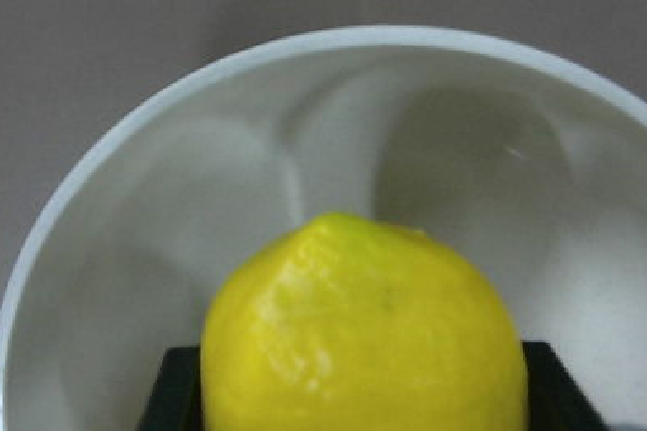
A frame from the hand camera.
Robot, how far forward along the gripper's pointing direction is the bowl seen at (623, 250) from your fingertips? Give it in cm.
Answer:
About 3.1 centimeters.
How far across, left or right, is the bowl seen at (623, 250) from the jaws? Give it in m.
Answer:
Probably 0.068 meters to the right.
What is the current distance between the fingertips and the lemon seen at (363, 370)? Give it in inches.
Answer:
Around 1.1 inches to the lemon seen at (363, 370).
